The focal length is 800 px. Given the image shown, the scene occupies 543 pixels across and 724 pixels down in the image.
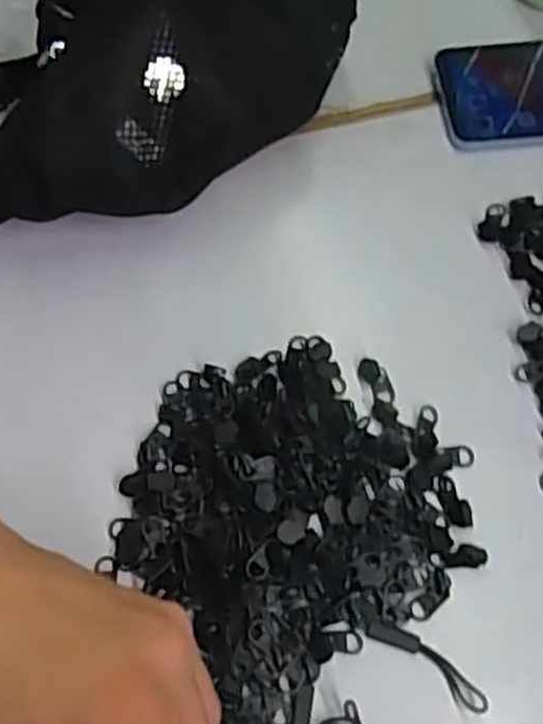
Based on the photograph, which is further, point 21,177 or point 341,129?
point 341,129

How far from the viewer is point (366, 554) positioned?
0.380 m

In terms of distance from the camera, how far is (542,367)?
1.394 ft

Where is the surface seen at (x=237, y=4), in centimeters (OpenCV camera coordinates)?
(-1.8, -18.9, 41.3)

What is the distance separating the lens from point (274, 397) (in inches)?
16.11

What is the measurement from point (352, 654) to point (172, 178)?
0.246 metres

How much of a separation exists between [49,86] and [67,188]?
0.057 meters

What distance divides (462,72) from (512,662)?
1.089 ft

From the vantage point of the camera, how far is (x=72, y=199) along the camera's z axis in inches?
16.11

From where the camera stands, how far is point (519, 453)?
411 mm

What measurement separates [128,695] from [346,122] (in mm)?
359

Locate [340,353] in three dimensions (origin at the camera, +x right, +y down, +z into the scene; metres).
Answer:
(0.036, -0.005, 0.422)

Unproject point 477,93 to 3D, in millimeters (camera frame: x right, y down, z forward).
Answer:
(123, -161, 476)

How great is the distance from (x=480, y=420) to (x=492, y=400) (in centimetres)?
1.4

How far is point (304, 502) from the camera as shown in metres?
0.385

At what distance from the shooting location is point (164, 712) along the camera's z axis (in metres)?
0.251

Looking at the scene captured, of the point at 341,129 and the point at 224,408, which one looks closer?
the point at 224,408

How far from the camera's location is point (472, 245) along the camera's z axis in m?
0.454

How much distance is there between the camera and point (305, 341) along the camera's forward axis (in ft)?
1.392

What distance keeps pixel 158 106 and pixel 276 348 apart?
5.45 inches
